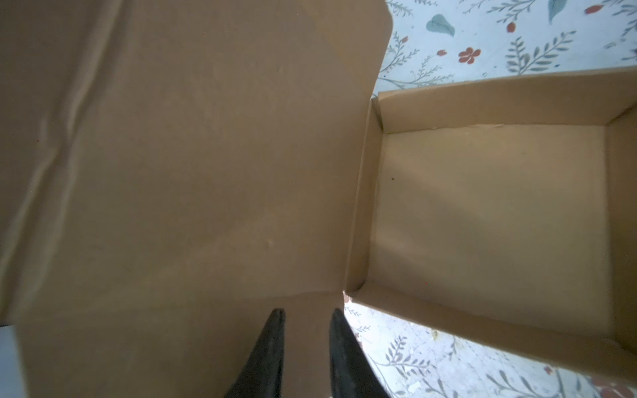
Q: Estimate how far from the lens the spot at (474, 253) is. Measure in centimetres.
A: 17.4 centimetres
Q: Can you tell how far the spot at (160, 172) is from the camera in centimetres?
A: 7.0 centimetres
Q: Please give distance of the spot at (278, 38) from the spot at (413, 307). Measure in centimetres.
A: 19.3 centimetres
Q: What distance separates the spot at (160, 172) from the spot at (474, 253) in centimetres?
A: 21.1 centimetres
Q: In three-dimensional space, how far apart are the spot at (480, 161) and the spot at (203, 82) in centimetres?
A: 20.7 centimetres
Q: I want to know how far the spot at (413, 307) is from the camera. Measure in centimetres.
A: 17.6 centimetres
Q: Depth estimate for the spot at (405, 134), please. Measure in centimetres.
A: 20.9 centimetres
